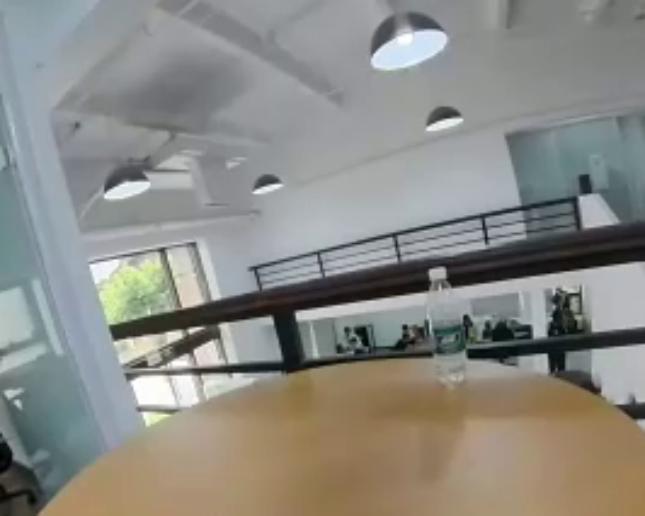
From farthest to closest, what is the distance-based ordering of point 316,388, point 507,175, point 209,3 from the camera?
point 507,175 > point 209,3 > point 316,388

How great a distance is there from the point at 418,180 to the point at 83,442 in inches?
251.90

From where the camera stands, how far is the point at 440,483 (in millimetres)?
443

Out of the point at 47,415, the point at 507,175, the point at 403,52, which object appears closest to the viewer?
the point at 47,415

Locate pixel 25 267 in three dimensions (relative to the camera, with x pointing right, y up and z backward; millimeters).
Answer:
(-1130, 12, -1117)

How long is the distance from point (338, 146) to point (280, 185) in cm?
127.3

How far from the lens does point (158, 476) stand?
53.8 cm

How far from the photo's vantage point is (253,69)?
4597 millimetres

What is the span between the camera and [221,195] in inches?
183.94

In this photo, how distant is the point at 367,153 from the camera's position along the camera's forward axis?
6722 mm

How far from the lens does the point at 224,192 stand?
4.745 metres

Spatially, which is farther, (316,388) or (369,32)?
(369,32)

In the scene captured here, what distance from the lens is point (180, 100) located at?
450.8cm

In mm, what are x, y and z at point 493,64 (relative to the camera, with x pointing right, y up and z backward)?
(2790, 3078, -5765)

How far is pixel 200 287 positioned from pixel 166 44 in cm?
419.4

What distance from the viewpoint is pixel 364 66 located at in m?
5.681

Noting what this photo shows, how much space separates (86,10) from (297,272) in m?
6.237

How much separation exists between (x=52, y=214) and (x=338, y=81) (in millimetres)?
5659

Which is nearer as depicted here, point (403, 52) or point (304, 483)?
point (304, 483)

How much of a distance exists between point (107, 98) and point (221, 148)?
1665 millimetres

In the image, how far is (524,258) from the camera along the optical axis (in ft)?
2.725

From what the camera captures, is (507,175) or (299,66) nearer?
(299,66)

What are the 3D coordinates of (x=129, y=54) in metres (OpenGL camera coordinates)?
(-1.773, 2.157, -3.230)
